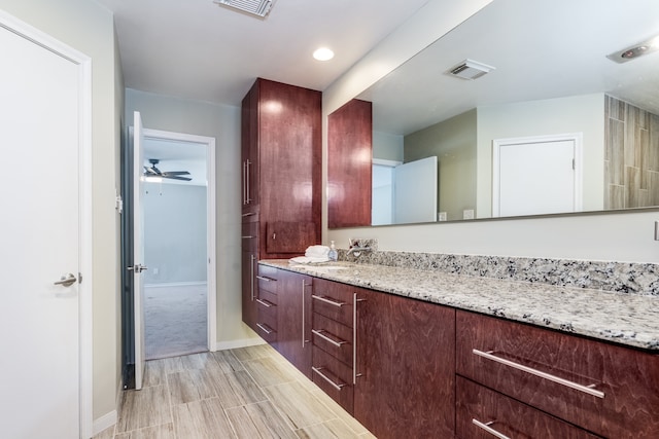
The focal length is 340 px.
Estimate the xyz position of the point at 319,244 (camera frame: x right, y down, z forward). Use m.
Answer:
(-0.09, 0.23, 3.10)

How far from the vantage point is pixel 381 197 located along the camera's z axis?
2420 millimetres

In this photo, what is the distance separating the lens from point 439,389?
1054mm

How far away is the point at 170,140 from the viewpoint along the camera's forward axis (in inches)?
129

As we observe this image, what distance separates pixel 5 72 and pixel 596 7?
2456mm

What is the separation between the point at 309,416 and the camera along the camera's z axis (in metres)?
2.12

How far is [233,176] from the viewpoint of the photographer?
3.49 meters

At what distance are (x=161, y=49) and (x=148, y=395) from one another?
2487 mm

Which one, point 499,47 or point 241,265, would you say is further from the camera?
point 241,265

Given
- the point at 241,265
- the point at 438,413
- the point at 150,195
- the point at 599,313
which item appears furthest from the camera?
the point at 150,195

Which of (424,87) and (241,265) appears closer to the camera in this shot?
(424,87)

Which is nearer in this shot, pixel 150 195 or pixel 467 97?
pixel 467 97

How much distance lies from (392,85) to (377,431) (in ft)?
6.47

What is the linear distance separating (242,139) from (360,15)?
1.82m

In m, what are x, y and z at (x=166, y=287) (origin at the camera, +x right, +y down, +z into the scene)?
(-3.67, 1.53, 7.54)

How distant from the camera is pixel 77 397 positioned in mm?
1825

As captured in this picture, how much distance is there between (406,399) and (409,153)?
148cm

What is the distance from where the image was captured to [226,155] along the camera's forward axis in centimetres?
347

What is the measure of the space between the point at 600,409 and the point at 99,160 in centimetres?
242

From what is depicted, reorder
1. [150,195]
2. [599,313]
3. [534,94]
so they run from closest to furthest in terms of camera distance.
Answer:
[599,313]
[534,94]
[150,195]

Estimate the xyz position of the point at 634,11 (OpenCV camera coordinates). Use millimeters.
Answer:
(1005, -685, 1105)

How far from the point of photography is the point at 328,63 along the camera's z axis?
2.60 meters

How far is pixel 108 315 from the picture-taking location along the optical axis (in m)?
2.01
